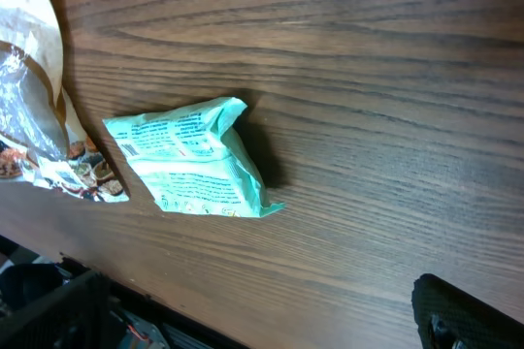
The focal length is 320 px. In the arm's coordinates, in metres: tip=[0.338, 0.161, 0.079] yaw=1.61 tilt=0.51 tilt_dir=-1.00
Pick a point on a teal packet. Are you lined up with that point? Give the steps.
Teal packet: at (180, 143)
Spot straight below the gripper: (346, 145)
Offset right in the picture ≈ -0.084 m
Offset up in the picture ≈ -0.009 m
Picture right, in the arm's axes = (cos(yaw), sin(yaw)) = (cos(1.61), sin(1.61)) = (-0.039, 0.999)
Picture up, in the arm's axes = (-sin(yaw), cos(yaw)) = (-0.999, -0.039)
Move = offset right × picture right + offset up × picture up = -0.084 × (-0.039, 0.999) + (-0.009) × (-0.999, -0.039) = (0.012, -0.084) m
New position = tip + move = (0.338, 0.161) + (0.012, -0.084) = (0.350, 0.077) m
Distance to move = √(0.012² + (-0.084)²) = 0.085 m
Lined up (within 0.02 m)? 0.085 ≥ 0.02, so no
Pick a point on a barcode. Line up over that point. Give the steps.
Barcode: at (128, 149)
Spot straight below the gripper: (346, 145)
Offset right in the picture ≈ -0.138 m
Offset up in the picture ≈ -0.034 m
Picture right, in the arm's axes = (cos(yaw), sin(yaw)) = (cos(1.61), sin(1.61)) = (-0.039, 0.999)
Picture up, in the arm's axes = (-sin(yaw), cos(yaw)) = (-0.999, -0.039)
Move = offset right × picture right + offset up × picture up = -0.138 × (-0.039, 0.999) + (-0.034) × (-0.999, -0.039) = (0.039, -0.137) m
New position = tip + move = (0.338, 0.161) + (0.039, -0.137) = (0.377, 0.024) m
Distance to move = √(0.039² + (-0.137)²) = 0.142 m
Lined up already (within 0.02 m)? 0.142 ≥ 0.02, so no
